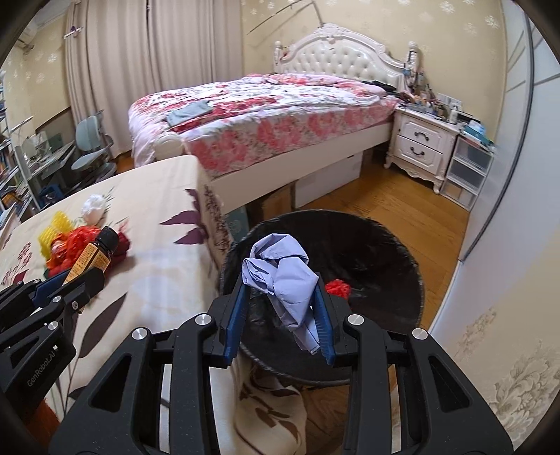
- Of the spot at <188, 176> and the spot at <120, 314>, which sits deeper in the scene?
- The spot at <188, 176>.
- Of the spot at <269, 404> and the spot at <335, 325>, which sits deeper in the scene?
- The spot at <269, 404>.
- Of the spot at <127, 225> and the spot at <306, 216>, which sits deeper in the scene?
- The spot at <306, 216>.
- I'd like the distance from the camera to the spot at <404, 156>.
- 1.477 meters.
